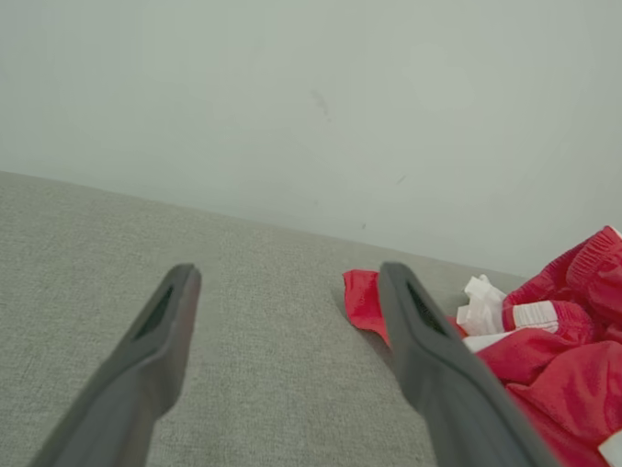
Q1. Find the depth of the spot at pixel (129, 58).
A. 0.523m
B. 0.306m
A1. A

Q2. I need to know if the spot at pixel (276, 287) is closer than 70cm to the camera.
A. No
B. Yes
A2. B

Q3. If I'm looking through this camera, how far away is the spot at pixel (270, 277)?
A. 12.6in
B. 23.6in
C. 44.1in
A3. A

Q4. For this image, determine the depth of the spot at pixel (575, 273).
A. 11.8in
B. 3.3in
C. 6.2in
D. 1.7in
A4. A

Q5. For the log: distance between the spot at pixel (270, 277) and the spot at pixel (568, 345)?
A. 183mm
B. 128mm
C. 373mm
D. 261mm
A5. A

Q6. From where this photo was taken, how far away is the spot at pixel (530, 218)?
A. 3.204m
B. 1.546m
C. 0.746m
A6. C

